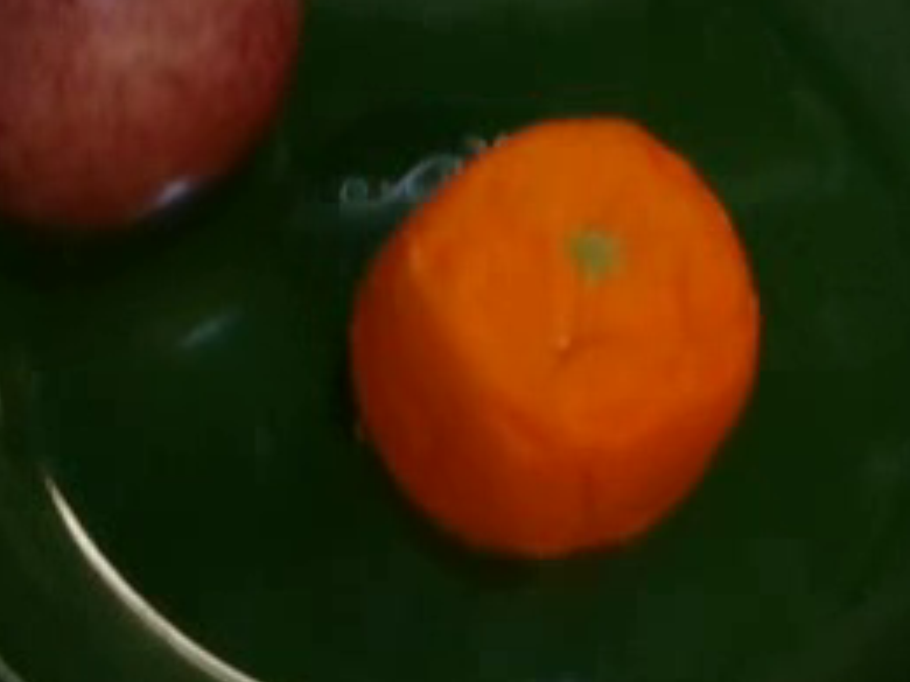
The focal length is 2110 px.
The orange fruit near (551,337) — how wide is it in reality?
Approx. 6.9 centimeters
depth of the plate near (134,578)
Approx. 35.6 centimeters
